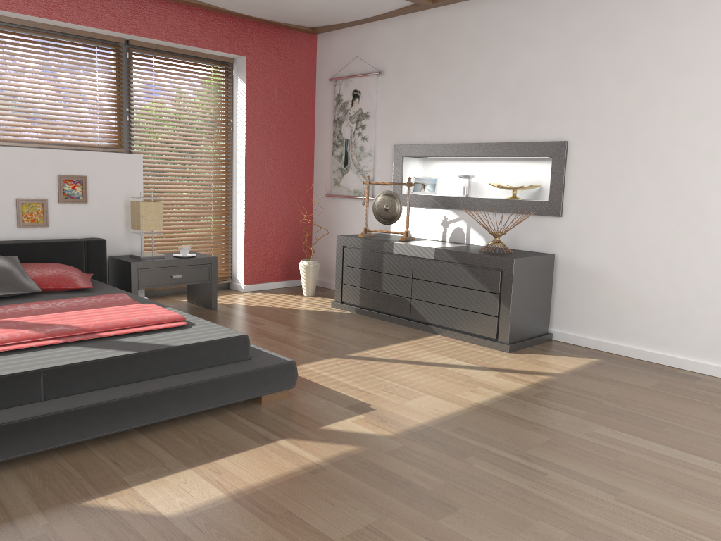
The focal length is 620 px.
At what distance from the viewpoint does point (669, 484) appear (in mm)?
2280

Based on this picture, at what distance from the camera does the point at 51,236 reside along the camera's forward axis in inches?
177

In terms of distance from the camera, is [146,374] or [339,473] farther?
[146,374]

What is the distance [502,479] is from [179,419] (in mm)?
1382

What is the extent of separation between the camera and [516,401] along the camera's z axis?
3.11 metres

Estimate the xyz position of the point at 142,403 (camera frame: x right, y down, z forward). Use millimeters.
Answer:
(-868, 529, 2488)

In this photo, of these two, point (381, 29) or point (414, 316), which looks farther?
point (381, 29)

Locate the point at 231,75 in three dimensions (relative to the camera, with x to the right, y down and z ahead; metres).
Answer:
(-1.16, -1.75, 5.60)

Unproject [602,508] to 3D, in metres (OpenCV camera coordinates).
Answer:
(0.81, 0.80, 2.09)

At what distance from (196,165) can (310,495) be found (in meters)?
4.06

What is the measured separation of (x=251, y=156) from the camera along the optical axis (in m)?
5.66

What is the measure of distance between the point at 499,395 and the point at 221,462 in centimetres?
150

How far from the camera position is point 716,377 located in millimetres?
3629

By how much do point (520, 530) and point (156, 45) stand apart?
4.65 m

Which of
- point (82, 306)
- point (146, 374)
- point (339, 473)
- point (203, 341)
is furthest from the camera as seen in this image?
point (82, 306)

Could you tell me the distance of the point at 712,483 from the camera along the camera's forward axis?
2.30 metres

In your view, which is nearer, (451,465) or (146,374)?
(451,465)

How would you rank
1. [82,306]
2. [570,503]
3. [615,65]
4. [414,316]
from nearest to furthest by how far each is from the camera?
[570,503], [82,306], [615,65], [414,316]

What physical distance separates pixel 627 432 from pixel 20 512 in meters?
2.38

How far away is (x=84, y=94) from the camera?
15.7 ft

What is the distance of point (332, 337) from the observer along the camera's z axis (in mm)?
4242

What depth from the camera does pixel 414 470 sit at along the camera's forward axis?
91.1 inches

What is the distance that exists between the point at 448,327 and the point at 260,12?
286 centimetres
